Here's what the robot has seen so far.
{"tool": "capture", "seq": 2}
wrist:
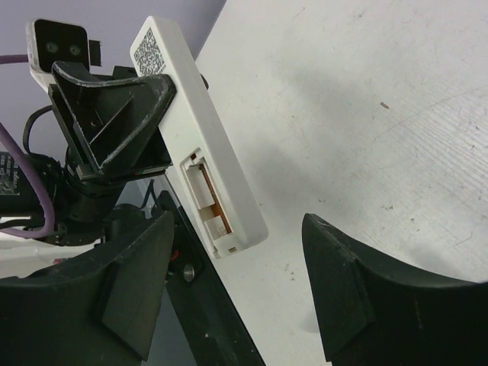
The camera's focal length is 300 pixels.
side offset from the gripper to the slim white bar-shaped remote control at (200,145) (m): left 0.020
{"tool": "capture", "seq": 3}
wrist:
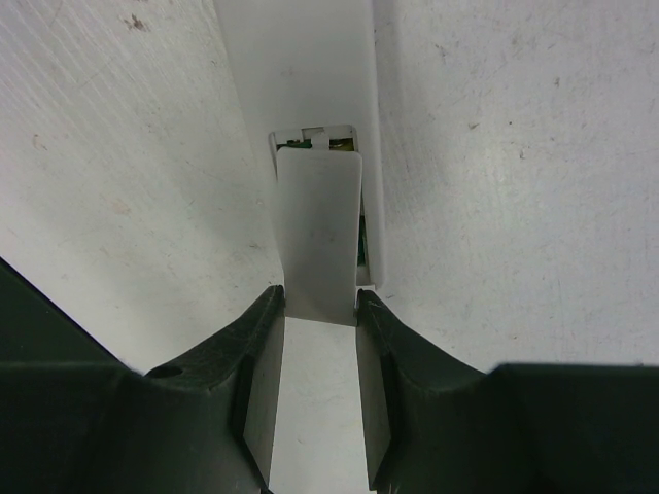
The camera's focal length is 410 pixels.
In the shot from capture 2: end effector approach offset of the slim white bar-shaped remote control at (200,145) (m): 0.039
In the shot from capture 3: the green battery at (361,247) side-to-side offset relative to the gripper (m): right 0.014
